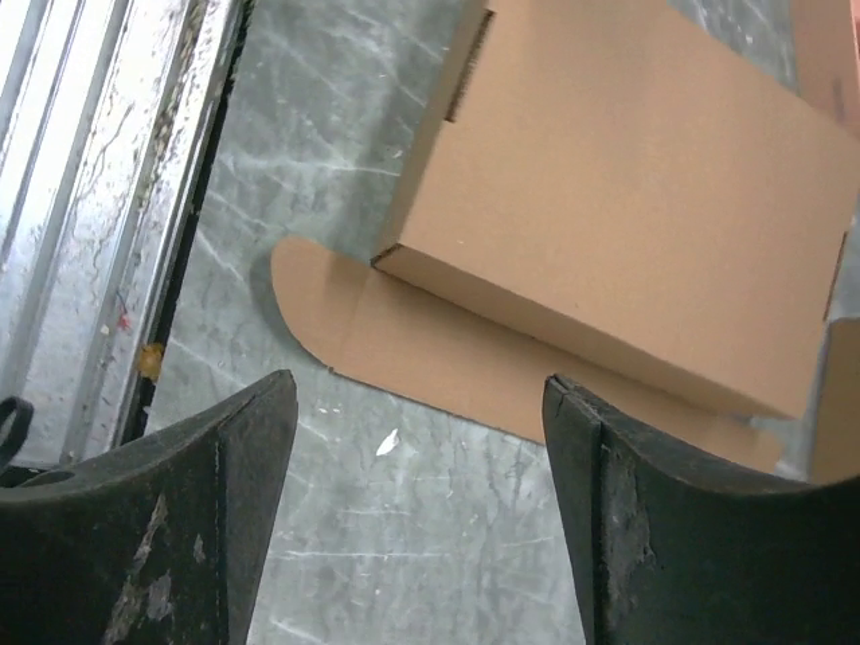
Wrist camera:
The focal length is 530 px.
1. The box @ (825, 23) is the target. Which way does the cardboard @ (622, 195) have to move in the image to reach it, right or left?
Right
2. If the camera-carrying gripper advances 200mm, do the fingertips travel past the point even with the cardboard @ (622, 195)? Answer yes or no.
Yes
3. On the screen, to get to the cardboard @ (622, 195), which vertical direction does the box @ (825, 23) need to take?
Down
